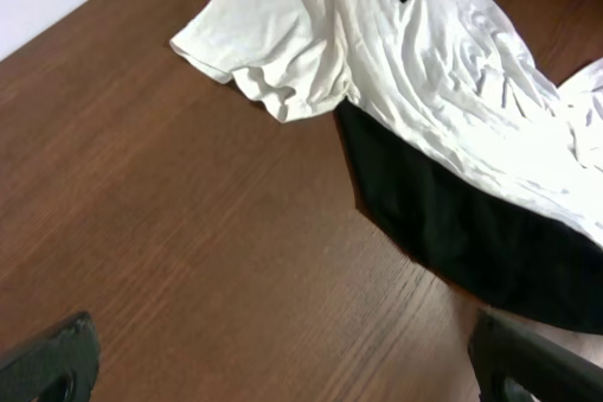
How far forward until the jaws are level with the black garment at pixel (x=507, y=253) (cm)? About 21.2 centimetres.
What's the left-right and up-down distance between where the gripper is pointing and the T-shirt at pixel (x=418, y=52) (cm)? Right by 13.5 centimetres, up by 3.1 centimetres.
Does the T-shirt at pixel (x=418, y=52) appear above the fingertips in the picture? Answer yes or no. Yes.
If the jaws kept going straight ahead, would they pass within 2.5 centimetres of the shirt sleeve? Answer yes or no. No.
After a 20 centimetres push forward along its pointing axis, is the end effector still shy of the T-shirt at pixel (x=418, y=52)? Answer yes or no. Yes.
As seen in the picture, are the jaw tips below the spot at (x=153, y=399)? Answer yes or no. No.
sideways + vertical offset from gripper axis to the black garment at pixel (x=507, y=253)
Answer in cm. Right by 19.6 centimetres, down by 12.3 centimetres.
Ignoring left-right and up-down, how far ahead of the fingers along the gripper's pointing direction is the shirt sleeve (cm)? About 34.9 centimetres.
